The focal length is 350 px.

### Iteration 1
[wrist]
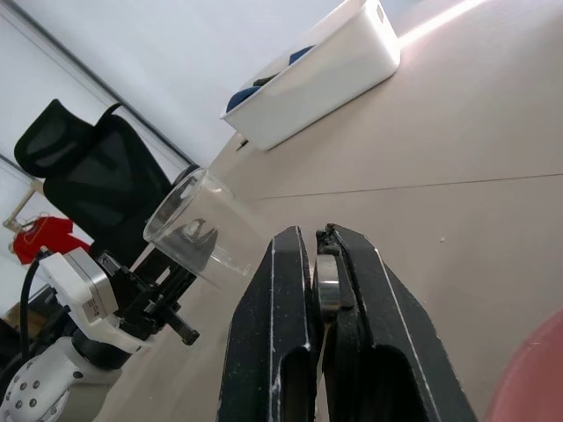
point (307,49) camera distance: 19.8 inches.
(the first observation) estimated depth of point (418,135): 12.3 inches.

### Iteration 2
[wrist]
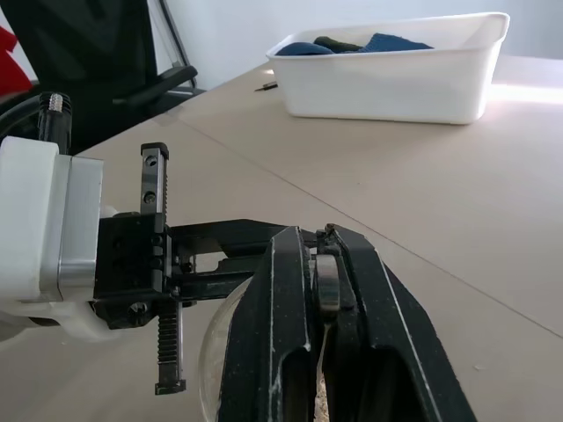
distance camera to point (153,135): 22.9 inches.
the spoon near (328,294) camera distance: 2.5 inches.
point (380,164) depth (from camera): 14.6 inches.
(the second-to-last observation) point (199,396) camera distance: 10.1 inches.
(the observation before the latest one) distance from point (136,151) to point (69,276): 35.0 inches.

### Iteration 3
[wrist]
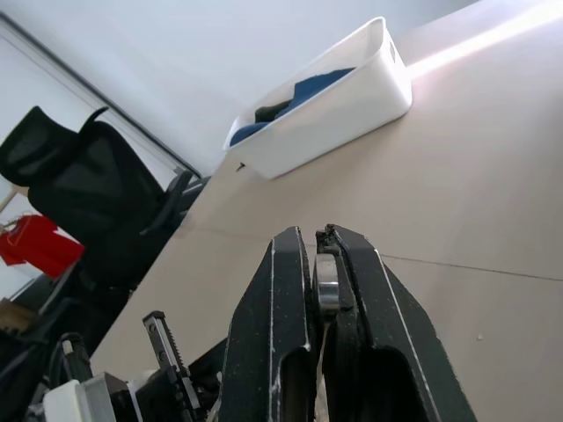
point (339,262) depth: 3.0 inches.

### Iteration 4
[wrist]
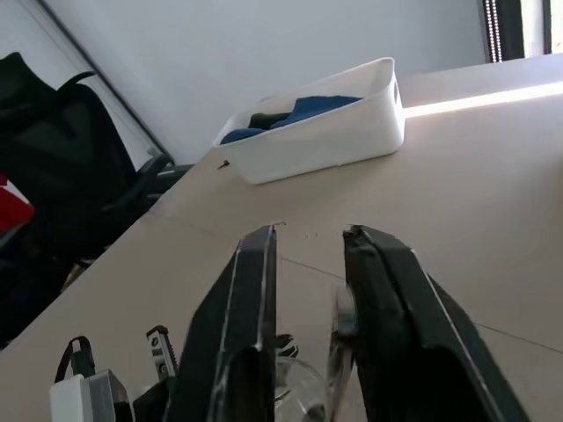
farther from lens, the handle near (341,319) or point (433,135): Point (433,135).
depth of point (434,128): 17.9 inches.
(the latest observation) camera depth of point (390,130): 16.8 inches.
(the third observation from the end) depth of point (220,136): 19.8 inches.
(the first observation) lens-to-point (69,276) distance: 9.3 inches.
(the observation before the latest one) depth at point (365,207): 14.7 inches.
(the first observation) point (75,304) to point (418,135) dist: 12.0 inches.
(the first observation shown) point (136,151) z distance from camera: 41.2 inches.
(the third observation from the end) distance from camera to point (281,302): 2.5 inches.
